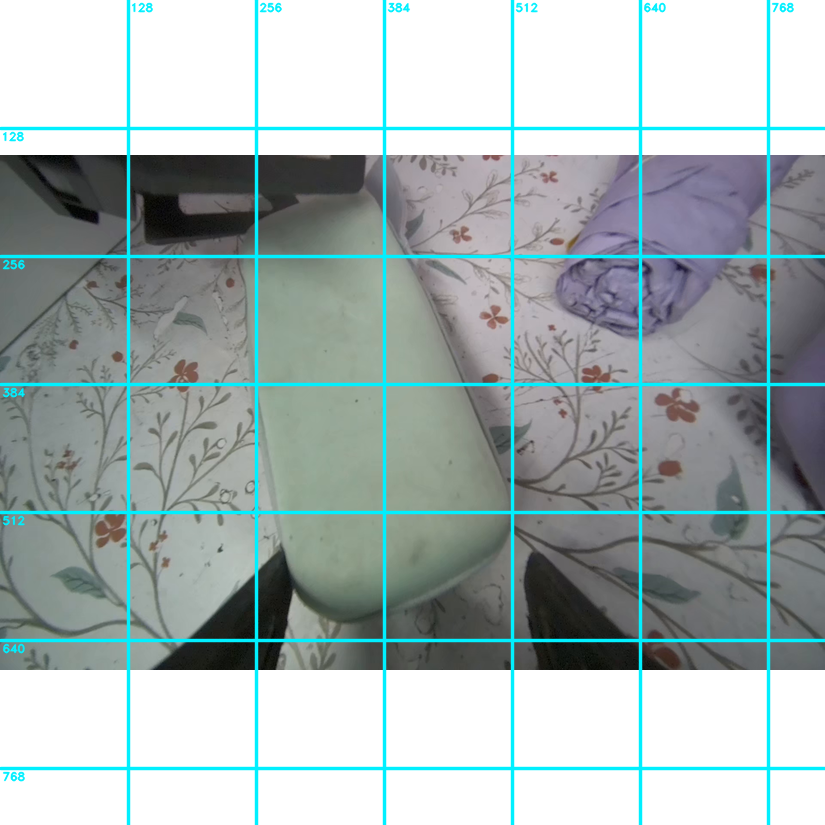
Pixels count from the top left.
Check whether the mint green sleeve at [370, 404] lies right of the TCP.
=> No
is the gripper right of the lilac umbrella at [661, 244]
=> No
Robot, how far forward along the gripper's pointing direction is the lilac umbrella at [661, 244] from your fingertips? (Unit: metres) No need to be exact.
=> 0.07 meters
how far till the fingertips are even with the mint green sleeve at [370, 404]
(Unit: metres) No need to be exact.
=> 0.03 meters
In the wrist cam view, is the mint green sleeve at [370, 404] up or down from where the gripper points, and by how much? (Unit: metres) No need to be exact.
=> 0.04 meters up
